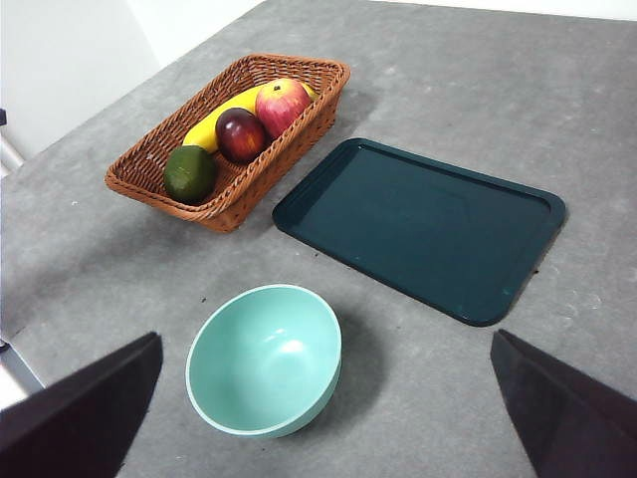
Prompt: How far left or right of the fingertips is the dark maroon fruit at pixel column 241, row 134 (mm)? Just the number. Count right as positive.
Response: -100

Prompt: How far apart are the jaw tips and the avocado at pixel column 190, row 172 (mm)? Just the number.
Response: 430

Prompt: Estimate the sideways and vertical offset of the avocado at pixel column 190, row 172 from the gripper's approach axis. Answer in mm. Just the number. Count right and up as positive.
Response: (-154, -44)

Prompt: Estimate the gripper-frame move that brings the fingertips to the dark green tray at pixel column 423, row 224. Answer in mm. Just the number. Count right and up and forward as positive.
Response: (97, -79, 320)

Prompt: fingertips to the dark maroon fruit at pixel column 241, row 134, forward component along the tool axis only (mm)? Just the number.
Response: 434

